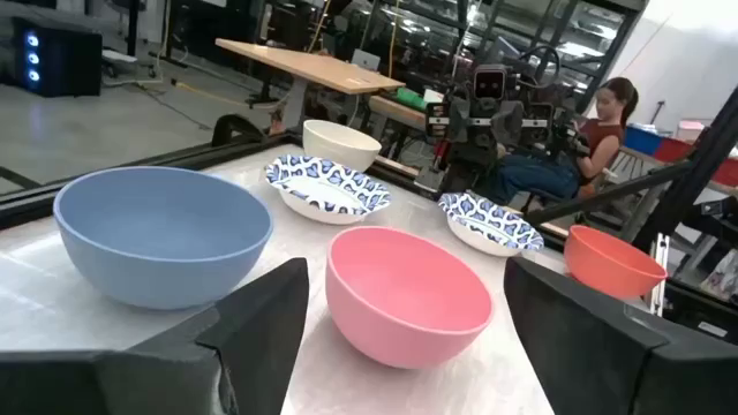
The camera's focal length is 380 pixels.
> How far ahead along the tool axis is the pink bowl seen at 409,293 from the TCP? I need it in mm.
240 millimeters along the approach axis.
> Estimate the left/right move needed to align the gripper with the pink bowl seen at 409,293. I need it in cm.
2.8 centimeters to the right.
